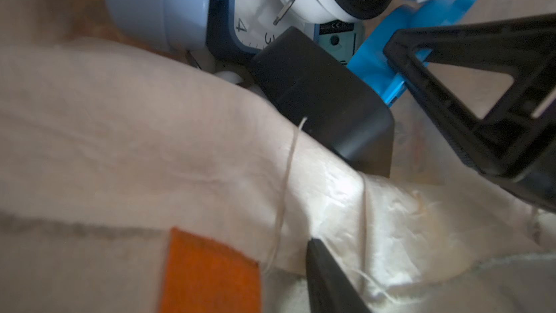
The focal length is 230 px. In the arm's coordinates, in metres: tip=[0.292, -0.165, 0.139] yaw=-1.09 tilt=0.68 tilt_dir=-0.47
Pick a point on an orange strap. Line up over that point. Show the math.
Orange strap: pixel (212, 278)
Going straight down, the gripper lands at: (259, 252)
Gap right in the picture ≈ -0.025 m
Gap up in the picture ≈ 0.006 m (measured parallel to the ground, though from here the point appears below the landing spot)
Picture right, in the arm's axes = (cos(yaw), sin(yaw)) = (cos(-1.09), sin(-1.09)) = (0.462, -0.887)
Picture up, in the arm's axes = (-sin(yaw), cos(yaw)) = (0.887, 0.462)
Move = gap right * picture right + gap up * picture up = -0.025 * (0.462, -0.887) + 0.006 * (0.887, 0.462) = (-0.006, 0.025) m
Target = tip + move = (0.292, -0.165) + (-0.006, 0.025) = (0.286, -0.140) m
Distance to move = sqrt((-0.006)^2 + 0.025^2) = 0.026 m
Already lined up (within 0.02 m)? 0.026 >= 0.02, so no
